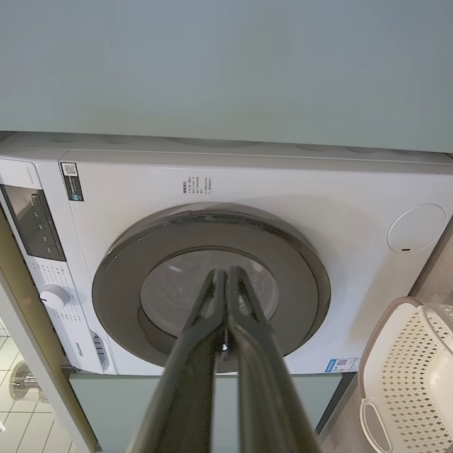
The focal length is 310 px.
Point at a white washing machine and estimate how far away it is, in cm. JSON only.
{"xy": [139, 211], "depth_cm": 53.4}
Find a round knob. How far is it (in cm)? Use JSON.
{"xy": [56, 297], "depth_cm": 64.6}
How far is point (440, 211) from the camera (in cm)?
57.1
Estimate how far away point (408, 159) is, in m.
0.537
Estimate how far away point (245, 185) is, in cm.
51.4
